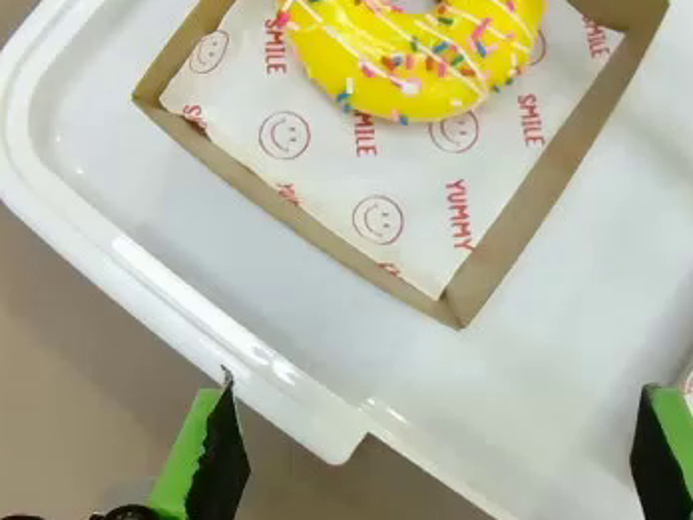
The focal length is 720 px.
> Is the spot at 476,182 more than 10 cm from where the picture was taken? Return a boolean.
true
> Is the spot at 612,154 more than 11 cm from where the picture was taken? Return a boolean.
true
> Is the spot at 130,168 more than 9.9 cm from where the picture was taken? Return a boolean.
true
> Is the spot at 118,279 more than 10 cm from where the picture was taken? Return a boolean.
true
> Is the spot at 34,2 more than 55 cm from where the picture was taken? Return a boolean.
false
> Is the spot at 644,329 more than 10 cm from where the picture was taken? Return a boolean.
true
